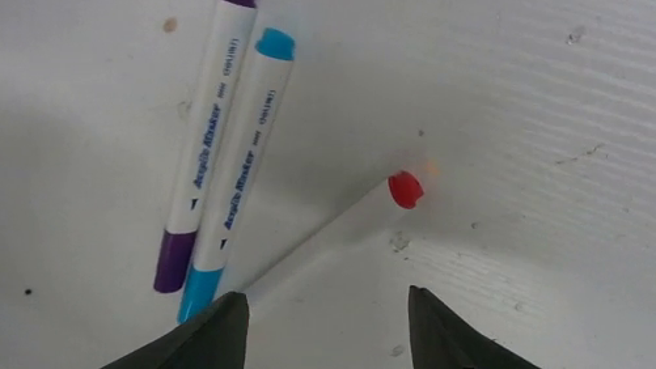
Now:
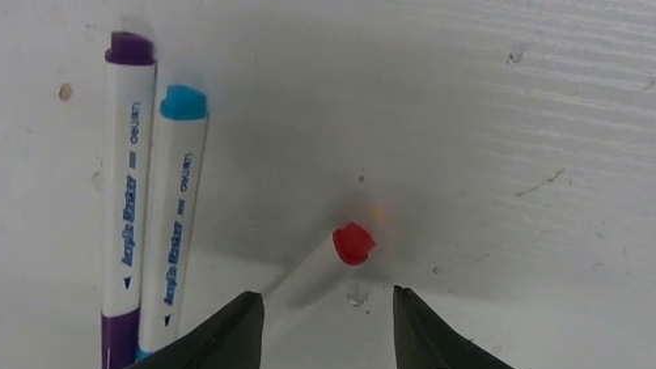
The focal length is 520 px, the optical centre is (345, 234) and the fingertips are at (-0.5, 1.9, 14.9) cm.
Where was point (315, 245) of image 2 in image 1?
[370, 187]
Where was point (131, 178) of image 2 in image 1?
[217, 107]
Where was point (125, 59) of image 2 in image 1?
out of view
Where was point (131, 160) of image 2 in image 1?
[220, 90]
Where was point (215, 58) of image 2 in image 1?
[308, 9]
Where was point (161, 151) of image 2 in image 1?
[249, 84]
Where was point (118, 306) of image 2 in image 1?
[181, 225]
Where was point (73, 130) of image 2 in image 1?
[171, 59]
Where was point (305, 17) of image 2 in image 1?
out of view
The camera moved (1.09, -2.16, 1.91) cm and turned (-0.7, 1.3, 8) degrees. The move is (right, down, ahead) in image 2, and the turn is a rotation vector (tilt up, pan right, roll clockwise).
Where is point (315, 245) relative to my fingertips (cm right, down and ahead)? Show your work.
Same point in image 1: (370, 187)
Lens distortion: small
With the camera's turn undone = (370, 187) rotated by (0.7, -1.3, -8) degrees = (351, 178)
Shift in y = 178 - 245 = -67 px
Pixels from centre = 178 - 234 = -56 px
Depth = (focal length * move down - pixels from centre * move ahead) / shift = (520 * (-2.16) - (-56) * 1.91) / (-67) = (-1123.2 - (-106.96)) / (-67) = -1016.24 / (-67) = 15.2 cm
Right of the camera = (x - centre x) * depth / focal length = (315 - 345) * 15.2 / 520 = -0.9 cm
Down from the camera = (y - centre y) * depth / focal length = (245 - 234) * 15.2 / 520 = 0.3 cm
From the fingertips = (right, down, depth) - fingertips = (-0.9, 0.3, 15.2) - (-0.5, 1.9, 14.9) = (-0.4, -1.6, 0.3) cm
Is that point where the fingertips would close? maybe
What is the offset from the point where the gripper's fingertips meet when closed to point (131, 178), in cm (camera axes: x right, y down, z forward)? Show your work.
Same point in image 1: (217, 107)
Lens distortion: small
With the camera's turn undone = (217, 107) rotated by (0.7, -1.3, -8) degrees = (187, 120)
Shift in y = 120 - 178 = -58 px
Pixels from centre = 120 - 234 = -114 px
Depth = (focal length * move down - pixels from centre * move ahead) / shift = (520 * (-2.16) - (-114) * 1.91) / (-58) = (-1123.2 - (-217.74)) / (-58) = -905.46 / (-58) = 15.6 cm
Right of the camera = (x - centre x) * depth / focal length = (131 - 345) * 15.6 / 520 = -6.4 cm
Down from the camera = (y - centre y) * depth / focal length = (178 - 234) * 15.6 / 520 = -1.7 cm
From the fingertips = (right, down, depth) - fingertips = (-6.4, -1.7, 15.6) - (-0.5, 1.9, 14.9) = (-5.9, -3.6, 0.7) cm
Is that point where the fingertips would close? no
